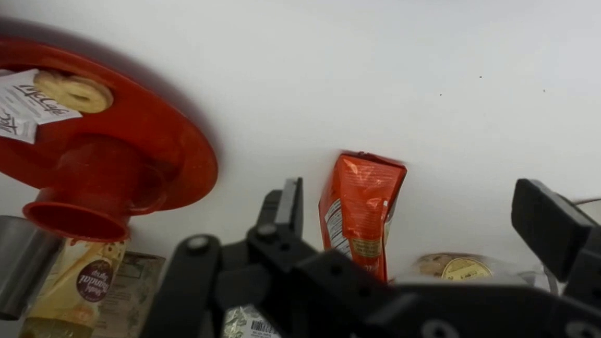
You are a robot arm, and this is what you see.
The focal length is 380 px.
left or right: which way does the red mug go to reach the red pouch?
right
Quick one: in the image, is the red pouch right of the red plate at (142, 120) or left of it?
right
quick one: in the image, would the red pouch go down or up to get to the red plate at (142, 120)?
up
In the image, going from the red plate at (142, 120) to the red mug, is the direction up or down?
down
